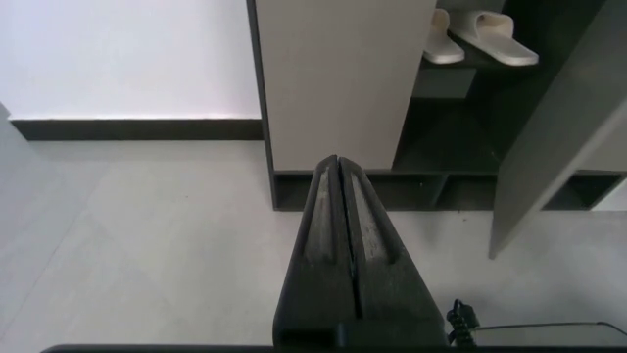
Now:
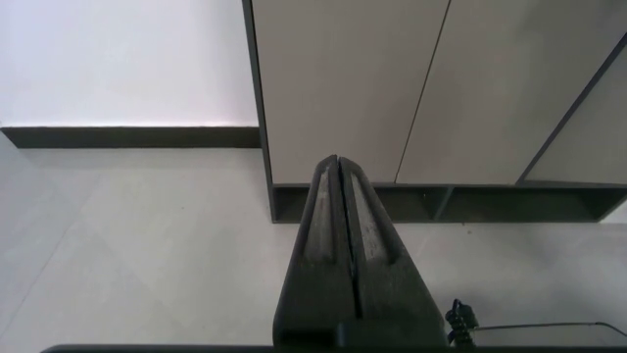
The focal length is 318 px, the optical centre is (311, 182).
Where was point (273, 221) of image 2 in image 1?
[275, 208]
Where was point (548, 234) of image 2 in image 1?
[541, 222]
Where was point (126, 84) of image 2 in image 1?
[132, 78]
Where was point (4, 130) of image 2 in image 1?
[15, 123]
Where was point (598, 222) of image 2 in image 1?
[589, 209]
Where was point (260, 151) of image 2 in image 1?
[262, 143]
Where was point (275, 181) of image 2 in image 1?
[277, 169]
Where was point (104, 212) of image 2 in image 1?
[110, 201]
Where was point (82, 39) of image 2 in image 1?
[90, 34]
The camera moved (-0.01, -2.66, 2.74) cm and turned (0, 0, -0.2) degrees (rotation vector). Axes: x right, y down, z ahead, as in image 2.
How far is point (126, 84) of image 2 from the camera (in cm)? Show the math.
Match in image 1: (132, 78)
Lens distortion: small
With the camera's turn undone = (132, 78) rotated by (0, 0, 0.2) degrees = (132, 77)
Shift in y = 77 - 84 = -7 px, too small to triangulate
Estimated depth ≈ 82.8 cm
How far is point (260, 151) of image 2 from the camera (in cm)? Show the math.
Match in image 1: (262, 143)
Lens distortion: small
With the camera's turn undone = (262, 143) rotated by (0, 0, 0.2) degrees = (262, 143)
Shift in y = 143 - 151 = -8 px, too small to triangulate
Estimated depth ≈ 98.3 cm
